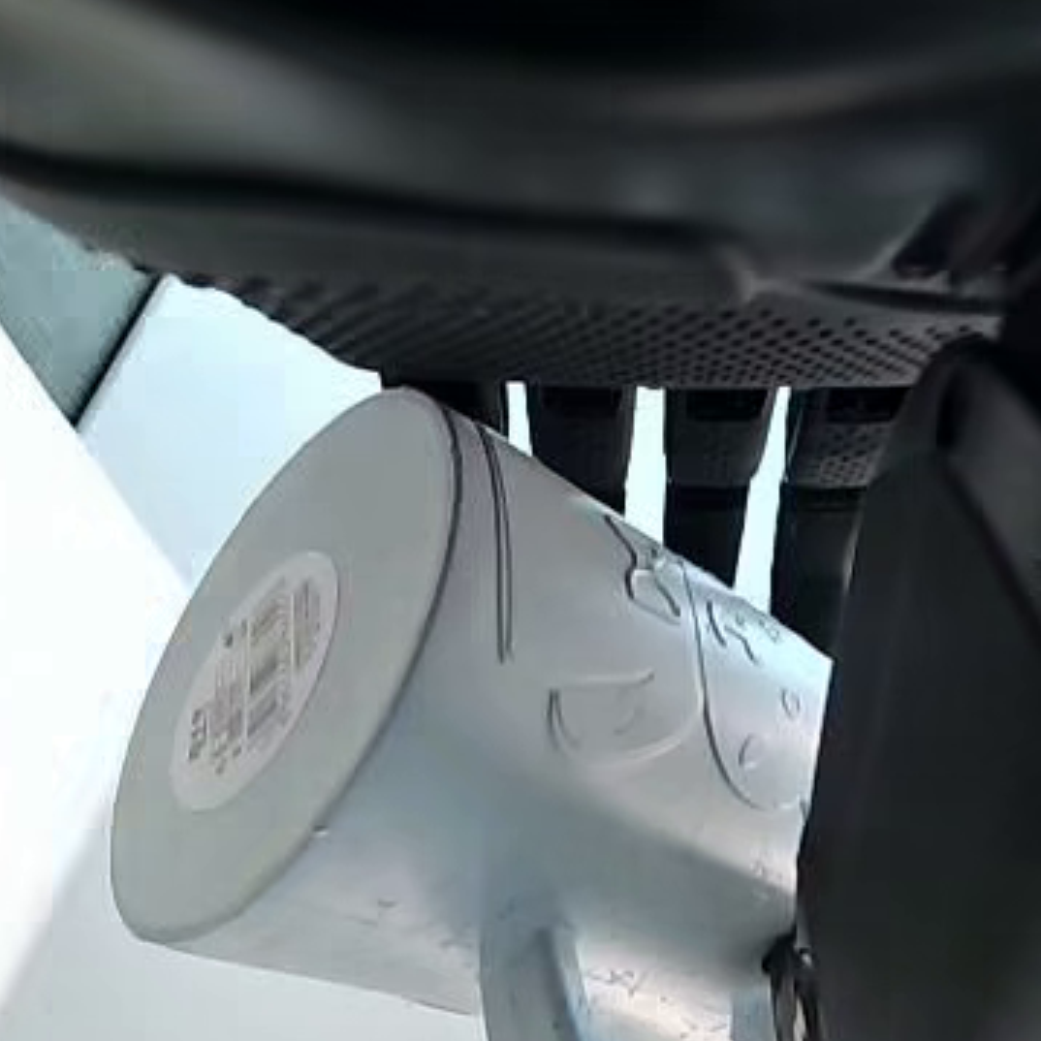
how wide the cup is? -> 5.4 centimeters
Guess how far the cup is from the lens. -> 7.4 centimeters
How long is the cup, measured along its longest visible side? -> 7.9 centimeters
